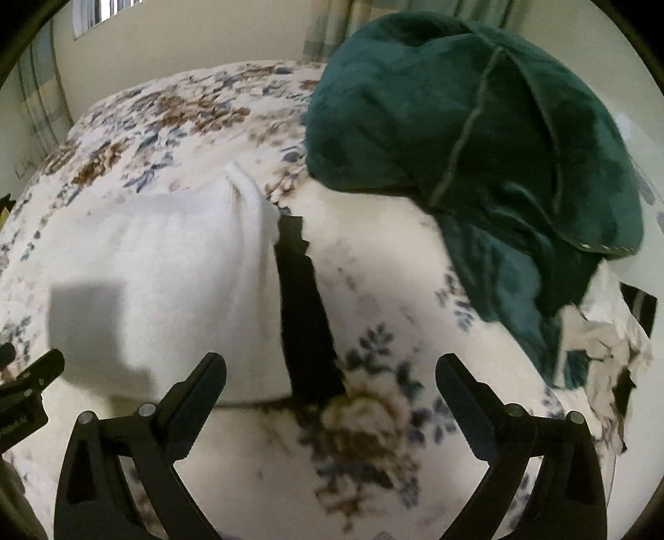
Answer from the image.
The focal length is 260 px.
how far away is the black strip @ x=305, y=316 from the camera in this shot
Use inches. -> About 10.3in
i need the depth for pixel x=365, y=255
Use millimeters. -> About 322mm
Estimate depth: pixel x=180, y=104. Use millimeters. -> About 450mm
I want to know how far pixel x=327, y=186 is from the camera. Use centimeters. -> About 36.4cm
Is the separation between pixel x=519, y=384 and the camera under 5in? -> Nope
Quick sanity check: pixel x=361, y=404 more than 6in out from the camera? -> Yep
